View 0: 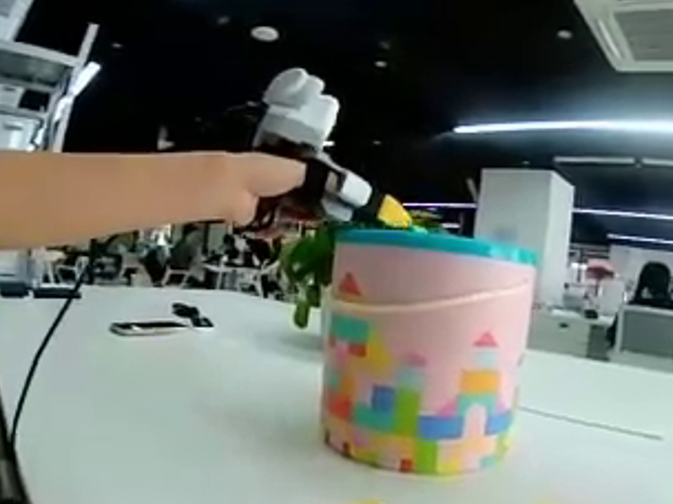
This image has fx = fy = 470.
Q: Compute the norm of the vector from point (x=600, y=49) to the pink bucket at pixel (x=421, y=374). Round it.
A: ~325 centimetres.
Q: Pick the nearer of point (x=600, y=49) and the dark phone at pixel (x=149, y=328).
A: The dark phone at pixel (x=149, y=328).
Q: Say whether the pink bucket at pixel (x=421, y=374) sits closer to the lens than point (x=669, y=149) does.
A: Yes.
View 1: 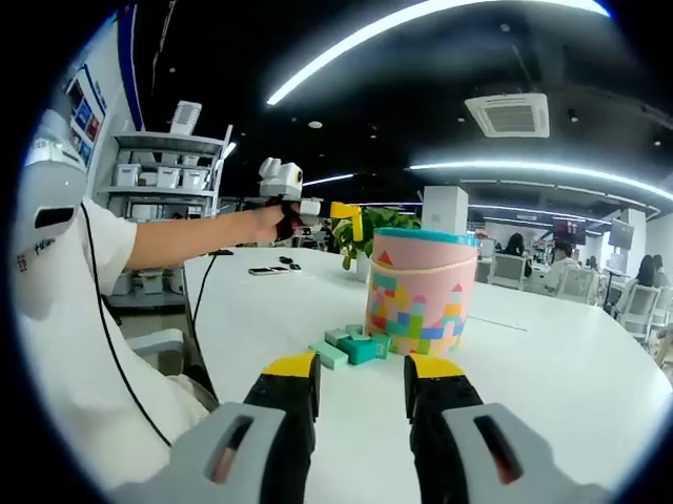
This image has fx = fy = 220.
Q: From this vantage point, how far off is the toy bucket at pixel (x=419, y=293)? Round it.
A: ~32 centimetres.
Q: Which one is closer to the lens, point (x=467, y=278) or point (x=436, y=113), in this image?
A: Point (x=467, y=278).
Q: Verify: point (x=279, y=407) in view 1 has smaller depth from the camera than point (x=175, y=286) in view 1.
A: Yes.
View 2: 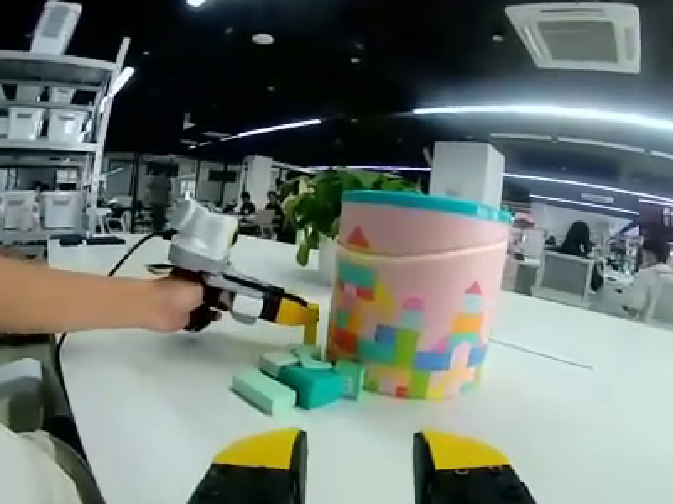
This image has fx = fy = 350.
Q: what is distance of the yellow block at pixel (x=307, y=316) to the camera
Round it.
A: ~39 centimetres.
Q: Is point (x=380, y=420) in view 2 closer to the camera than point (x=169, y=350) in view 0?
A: Yes.
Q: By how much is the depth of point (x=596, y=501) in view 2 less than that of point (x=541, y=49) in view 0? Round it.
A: 276 centimetres.
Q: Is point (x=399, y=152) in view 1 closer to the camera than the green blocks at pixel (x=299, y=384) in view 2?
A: No.
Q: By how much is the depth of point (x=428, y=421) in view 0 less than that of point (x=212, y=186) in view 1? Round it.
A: 159 centimetres.
